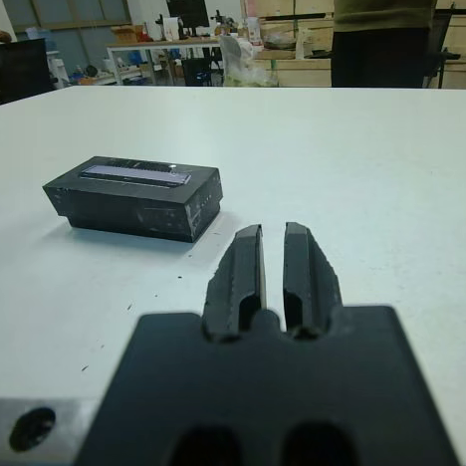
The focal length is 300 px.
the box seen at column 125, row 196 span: 12.8 cm.
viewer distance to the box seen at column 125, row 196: 20.5 cm.
